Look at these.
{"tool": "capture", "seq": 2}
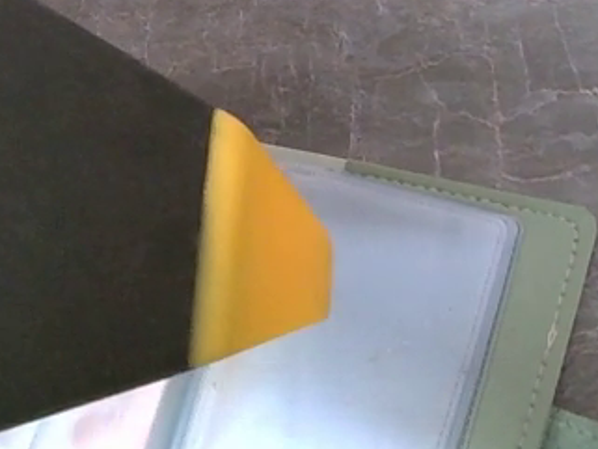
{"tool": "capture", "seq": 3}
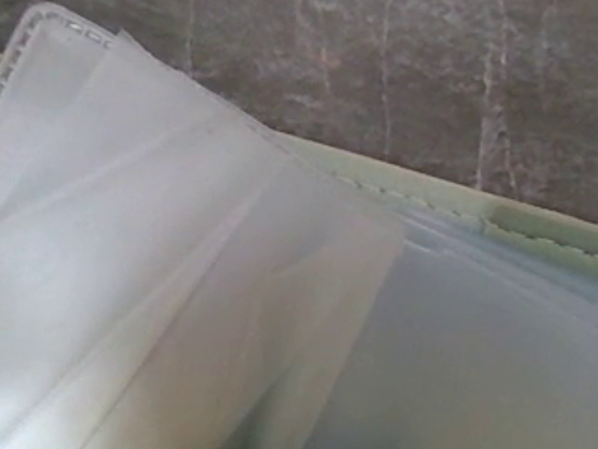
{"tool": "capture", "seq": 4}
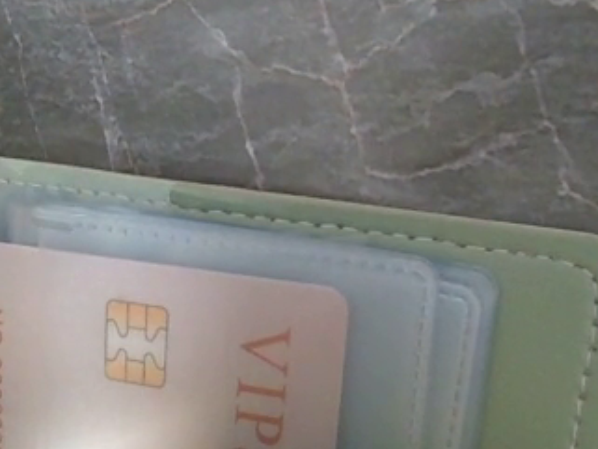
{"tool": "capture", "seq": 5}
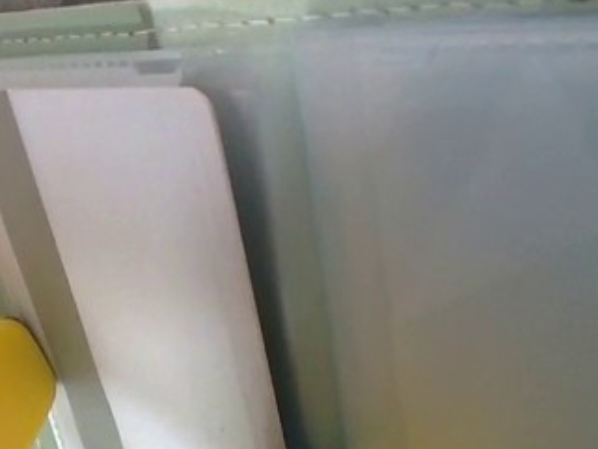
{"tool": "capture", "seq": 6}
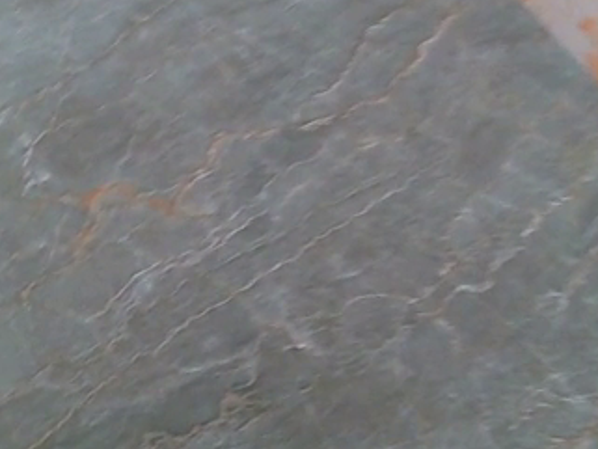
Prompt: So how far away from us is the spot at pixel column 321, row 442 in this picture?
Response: 201 millimetres

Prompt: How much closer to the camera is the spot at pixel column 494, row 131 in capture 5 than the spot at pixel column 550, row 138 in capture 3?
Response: 20 millimetres

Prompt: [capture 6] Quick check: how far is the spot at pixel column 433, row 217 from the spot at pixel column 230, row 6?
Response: 125 millimetres

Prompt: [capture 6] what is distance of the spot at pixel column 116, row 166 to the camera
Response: 245 millimetres

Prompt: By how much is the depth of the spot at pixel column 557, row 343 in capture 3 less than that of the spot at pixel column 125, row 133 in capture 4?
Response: 20 millimetres

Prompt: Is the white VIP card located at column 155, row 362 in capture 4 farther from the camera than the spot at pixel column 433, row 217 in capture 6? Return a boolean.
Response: false

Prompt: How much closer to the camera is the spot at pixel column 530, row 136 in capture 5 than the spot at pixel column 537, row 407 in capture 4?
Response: 29 millimetres

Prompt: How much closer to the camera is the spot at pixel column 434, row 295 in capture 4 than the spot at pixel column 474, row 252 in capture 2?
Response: 69 millimetres

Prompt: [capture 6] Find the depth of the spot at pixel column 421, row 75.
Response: 292 millimetres

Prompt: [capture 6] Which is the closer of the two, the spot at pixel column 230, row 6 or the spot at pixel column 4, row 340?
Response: the spot at pixel column 4, row 340

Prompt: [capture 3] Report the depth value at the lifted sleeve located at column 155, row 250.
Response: 89 millimetres

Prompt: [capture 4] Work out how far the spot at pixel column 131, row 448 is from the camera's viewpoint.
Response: 101 millimetres

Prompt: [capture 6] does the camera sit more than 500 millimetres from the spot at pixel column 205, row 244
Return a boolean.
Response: false

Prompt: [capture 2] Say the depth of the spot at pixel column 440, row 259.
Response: 161 millimetres

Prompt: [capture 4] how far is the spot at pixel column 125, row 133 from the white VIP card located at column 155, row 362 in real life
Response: 32 millimetres

